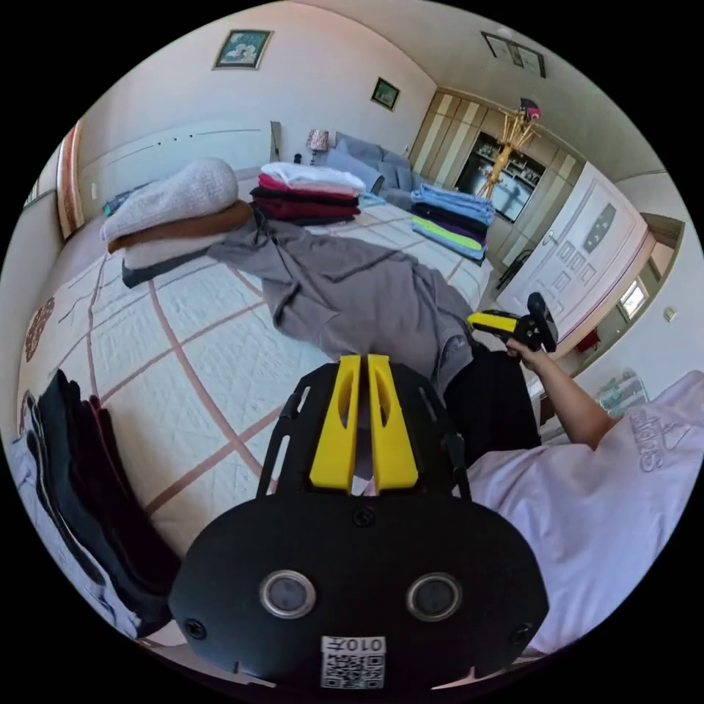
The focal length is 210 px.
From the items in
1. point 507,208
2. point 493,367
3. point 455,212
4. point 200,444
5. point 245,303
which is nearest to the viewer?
point 200,444

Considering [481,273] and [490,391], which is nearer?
[490,391]

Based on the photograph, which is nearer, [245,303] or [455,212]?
[245,303]

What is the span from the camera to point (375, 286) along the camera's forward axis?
49.7cm

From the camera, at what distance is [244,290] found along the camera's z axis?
38.7 cm

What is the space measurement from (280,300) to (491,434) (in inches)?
21.01

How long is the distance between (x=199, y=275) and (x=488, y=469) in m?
0.72

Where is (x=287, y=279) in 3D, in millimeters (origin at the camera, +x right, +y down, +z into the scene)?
(-143, -172, 415)

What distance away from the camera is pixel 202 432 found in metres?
0.22

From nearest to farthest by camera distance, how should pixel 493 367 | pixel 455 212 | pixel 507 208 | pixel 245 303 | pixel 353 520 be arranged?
1. pixel 353 520
2. pixel 245 303
3. pixel 493 367
4. pixel 455 212
5. pixel 507 208

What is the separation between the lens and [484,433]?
377 mm

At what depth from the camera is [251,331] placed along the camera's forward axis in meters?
0.33

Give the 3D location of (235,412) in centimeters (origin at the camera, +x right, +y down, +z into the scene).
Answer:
(-16.2, 7.3, 24.9)

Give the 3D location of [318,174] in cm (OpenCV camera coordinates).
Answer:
(-11.2, -58.5, 49.4)

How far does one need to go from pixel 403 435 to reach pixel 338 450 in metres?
0.03

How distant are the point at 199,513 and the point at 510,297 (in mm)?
2998

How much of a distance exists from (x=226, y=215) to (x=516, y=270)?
3.30 meters

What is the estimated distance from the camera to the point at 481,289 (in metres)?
0.81

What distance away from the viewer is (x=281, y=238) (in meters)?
0.49

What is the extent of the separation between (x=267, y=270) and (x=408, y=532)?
1.629 feet

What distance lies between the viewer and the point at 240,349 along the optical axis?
0.31 metres

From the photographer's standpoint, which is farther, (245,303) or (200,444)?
(245,303)

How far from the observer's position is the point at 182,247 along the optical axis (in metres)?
0.35
